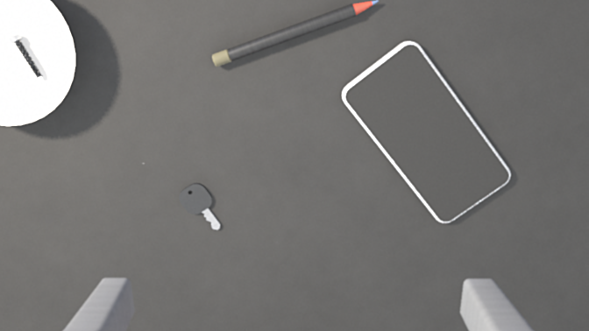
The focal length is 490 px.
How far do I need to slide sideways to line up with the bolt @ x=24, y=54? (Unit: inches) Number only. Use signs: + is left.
8.6
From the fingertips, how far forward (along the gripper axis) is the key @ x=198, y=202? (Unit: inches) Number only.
11.7
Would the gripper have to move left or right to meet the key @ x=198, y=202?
left
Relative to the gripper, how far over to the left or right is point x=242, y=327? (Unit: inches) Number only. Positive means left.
1.8
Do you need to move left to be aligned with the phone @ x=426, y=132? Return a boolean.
False
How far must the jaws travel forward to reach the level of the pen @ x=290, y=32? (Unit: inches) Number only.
11.9
